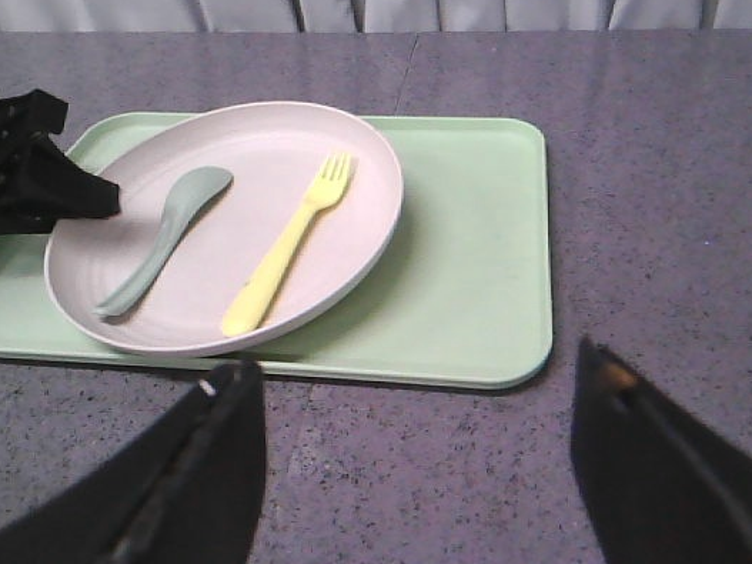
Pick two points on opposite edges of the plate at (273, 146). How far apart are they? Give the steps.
True span ≈ 22.9 cm
Opposite edges: (63, 312), (391, 148)
Span in pixels = √((391 − 63)² + (312 − 148)²) = 367 px
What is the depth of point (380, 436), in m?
0.350
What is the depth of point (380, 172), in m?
0.494
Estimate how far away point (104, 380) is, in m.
0.391
